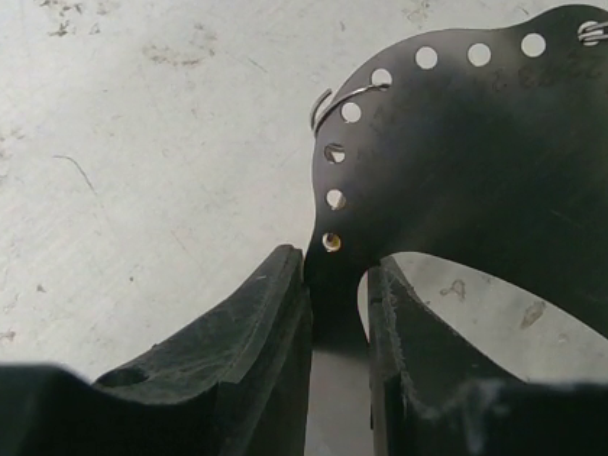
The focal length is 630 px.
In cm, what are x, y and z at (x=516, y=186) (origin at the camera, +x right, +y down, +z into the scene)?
(3.9, -0.8, 11.3)

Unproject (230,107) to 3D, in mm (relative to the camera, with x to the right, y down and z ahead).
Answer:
(-24, -40, 210)

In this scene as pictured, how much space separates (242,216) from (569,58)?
115 millimetres

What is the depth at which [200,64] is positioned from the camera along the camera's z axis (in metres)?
0.218

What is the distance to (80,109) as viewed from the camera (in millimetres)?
209

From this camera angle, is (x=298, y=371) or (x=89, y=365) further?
(x=89, y=365)

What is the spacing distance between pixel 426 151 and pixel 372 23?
0.416 feet

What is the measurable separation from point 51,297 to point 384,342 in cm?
12.4

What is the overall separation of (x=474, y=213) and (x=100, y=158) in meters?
0.129

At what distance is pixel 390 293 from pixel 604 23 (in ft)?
0.192

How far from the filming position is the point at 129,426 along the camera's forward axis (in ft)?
0.146

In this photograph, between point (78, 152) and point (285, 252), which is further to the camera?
point (78, 152)

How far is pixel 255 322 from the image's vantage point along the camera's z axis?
0.097m

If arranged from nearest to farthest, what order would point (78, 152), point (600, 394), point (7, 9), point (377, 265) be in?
point (600, 394)
point (377, 265)
point (78, 152)
point (7, 9)

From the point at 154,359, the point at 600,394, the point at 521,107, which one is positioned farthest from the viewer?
the point at 521,107

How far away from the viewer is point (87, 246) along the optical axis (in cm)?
18.9

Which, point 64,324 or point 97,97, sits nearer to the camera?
point 64,324

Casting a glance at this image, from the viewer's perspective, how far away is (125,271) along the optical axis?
0.612 feet

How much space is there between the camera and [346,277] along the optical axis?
132 mm

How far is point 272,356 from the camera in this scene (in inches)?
3.48

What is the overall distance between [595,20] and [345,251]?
0.210 ft

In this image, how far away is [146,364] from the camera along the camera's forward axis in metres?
0.083

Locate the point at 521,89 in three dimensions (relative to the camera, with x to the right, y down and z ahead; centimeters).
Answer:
(3.9, -2.5, 10.7)
